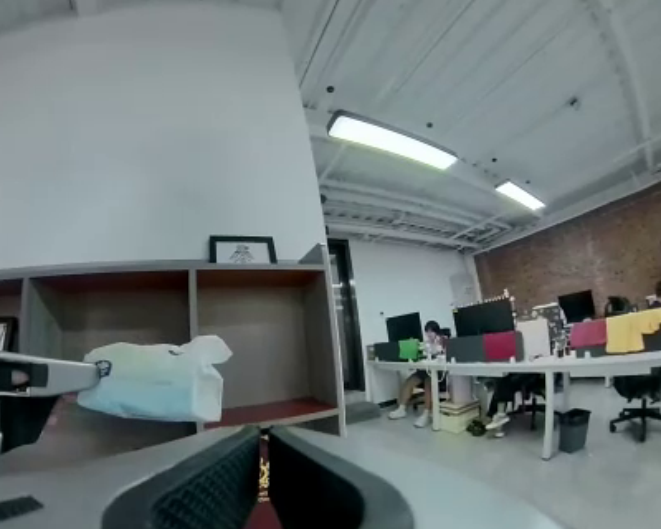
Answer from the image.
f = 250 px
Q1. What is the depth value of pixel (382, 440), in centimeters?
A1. 227.0 cm.

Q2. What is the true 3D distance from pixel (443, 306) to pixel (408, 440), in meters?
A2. 2.797 m.

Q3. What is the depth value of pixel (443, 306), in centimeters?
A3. 450.7 cm.

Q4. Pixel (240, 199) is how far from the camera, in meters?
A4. 0.607 m.

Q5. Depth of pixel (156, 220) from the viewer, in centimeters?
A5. 49.0 cm.

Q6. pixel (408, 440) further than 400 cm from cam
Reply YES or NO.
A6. NO.

